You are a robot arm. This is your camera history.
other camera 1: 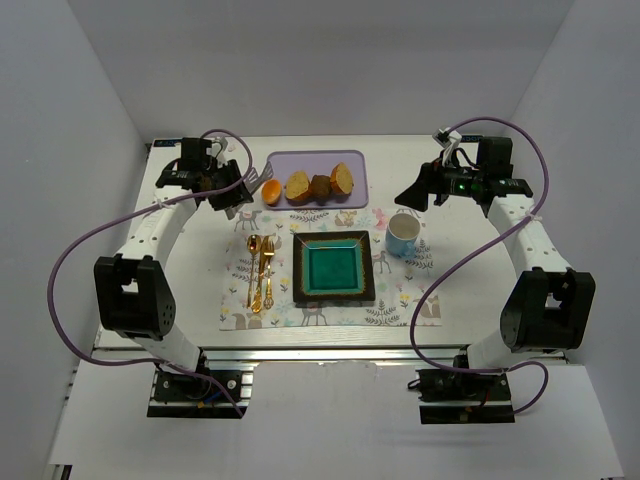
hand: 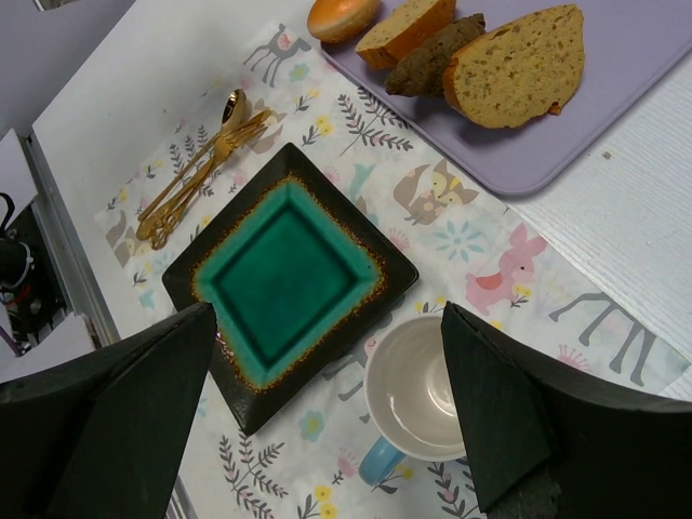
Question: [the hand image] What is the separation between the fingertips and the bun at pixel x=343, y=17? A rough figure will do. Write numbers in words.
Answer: thirty-nine centimetres

